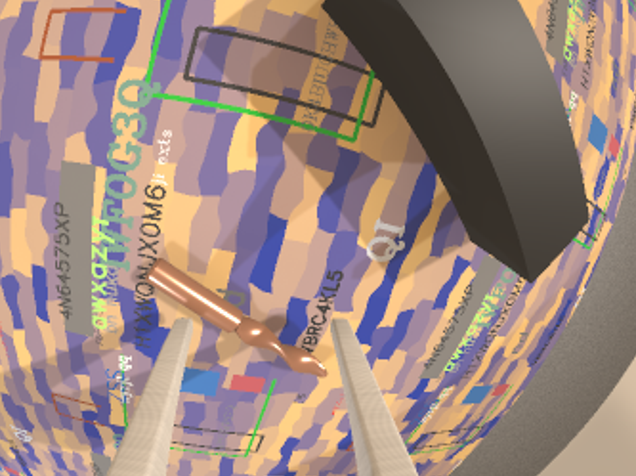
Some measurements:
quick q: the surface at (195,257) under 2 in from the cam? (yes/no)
No
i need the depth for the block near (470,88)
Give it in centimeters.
8.0 cm
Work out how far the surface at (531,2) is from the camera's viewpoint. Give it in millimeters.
115 mm
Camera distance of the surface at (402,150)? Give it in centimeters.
12.9 cm
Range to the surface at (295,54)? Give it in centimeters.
10.6 cm
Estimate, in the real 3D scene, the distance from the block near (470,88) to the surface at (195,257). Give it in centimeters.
11.4 cm
